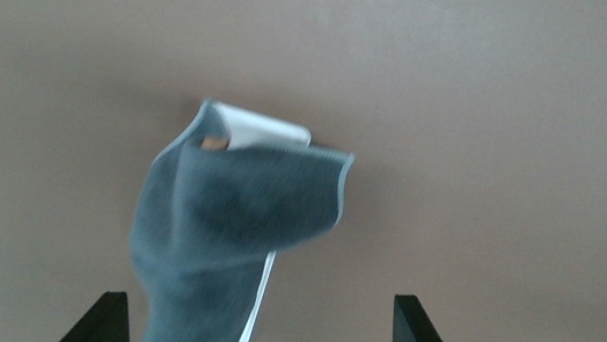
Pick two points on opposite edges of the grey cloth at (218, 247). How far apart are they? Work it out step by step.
Physical size ≈ 11.4 cm
Opposite edges: (143, 188), (260, 280)
Apparent size = √((260 - 143)² + (280 - 188)²) = 149 px
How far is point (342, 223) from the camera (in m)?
0.440
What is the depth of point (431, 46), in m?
0.402
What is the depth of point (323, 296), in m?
0.457
